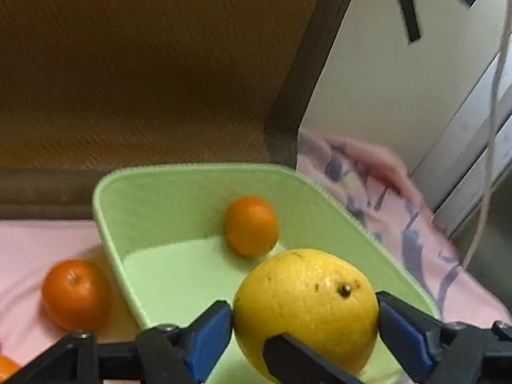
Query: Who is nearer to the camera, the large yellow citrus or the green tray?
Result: The large yellow citrus
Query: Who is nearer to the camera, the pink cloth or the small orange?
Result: The pink cloth
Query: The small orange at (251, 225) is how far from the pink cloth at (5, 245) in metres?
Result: 0.161 m
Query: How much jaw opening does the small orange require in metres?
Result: 0.039 m
